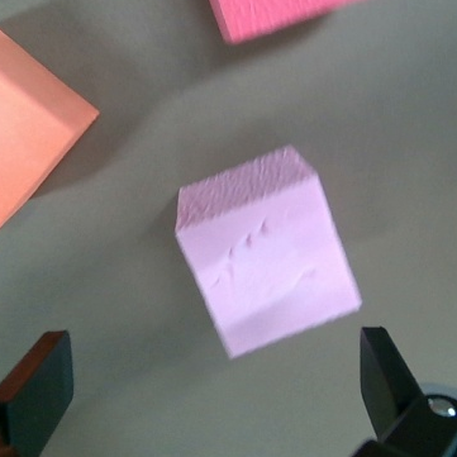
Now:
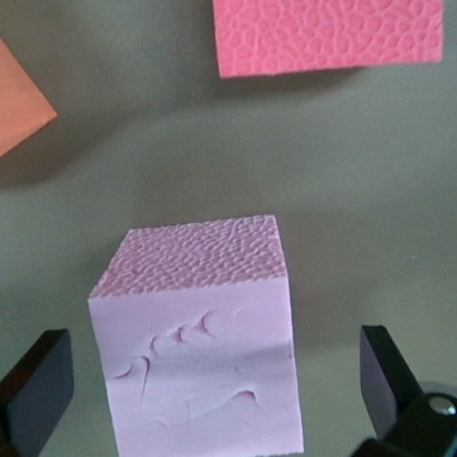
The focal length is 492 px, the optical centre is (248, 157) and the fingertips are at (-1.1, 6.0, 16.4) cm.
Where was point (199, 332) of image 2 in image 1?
[263, 236]
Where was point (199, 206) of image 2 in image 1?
[229, 154]
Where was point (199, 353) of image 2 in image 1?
[266, 252]
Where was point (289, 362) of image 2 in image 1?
[335, 241]
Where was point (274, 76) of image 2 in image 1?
[268, 33]
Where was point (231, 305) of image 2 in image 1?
[281, 209]
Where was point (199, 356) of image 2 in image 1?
[267, 254]
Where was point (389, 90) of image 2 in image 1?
[354, 24]
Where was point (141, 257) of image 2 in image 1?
[200, 200]
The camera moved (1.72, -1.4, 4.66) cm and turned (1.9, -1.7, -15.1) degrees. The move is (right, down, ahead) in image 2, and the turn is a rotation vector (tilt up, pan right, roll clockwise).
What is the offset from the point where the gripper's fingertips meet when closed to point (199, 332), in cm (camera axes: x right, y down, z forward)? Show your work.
Same point in image 1: (263, 236)
Lens distortion: small
Corrected for the turn = (263, 236) rotated by (-1.9, 1.7, 15.1) degrees = (254, 256)
Disparity in y = 256 − 332 = -76 px
Pixels from centre = 256 − 157 = 99 px
Depth = (focal length × move down − pixels from centre × move ahead) / disparity = (492 × (-1.4) − 99 × 4.66) / (-76) = (-688.8 − 461.34) / (-76) = -1150.14 / (-76) = 15.1 cm
Right of the camera = (x − centre x) × depth / focal length = (199 − 248) × 15.1 / 492 = -1.5 cm
Down from the camera = (y − centre y) × depth / focal length = (332 − 157) × 15.1 / 492 = 5.4 cm
Offset = (right, down, depth) − fingertips = (-1.5, 5.4, 15.1) − (-1.1, 6.0, 16.4) = (-0.4, -0.6, -1.3) cm
Would closing now pinch that exact spot? yes
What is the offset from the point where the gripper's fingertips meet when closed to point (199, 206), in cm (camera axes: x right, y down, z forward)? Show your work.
Same point in image 1: (229, 154)
Lens distortion: small
Corrected for the turn = (229, 154) rotated by (-1.9, 1.7, 15.1) degrees = (243, 167)
Disparity in x = 243 − 199 = 44 px
Pixels from centre = 243 − 248 = -5 px
Depth = (focal length × move right − pixels from centre × move ahead) / disparity = (492 × 1.72 − (-5) × 4.66) / 44 = (846.24 − (-23.3)) / 44 = 869.54 / 44 = 19.8 cm
Right of the camera = (x − centre x) × depth / focal length = (199 − 248) × 19.8 / 492 = -2.0 cm
Down from the camera = (y − centre y) × depth / focal length = (206 − 157) × 19.8 / 492 = 2.0 cm
Offset = (right, down, depth) − fingertips = (-2.0, 2.0, 19.8) − (-1.1, 6.0, 16.4) = (-0.9, -4.0, 3.4) cm
Would closing now pinch that exact spot? no
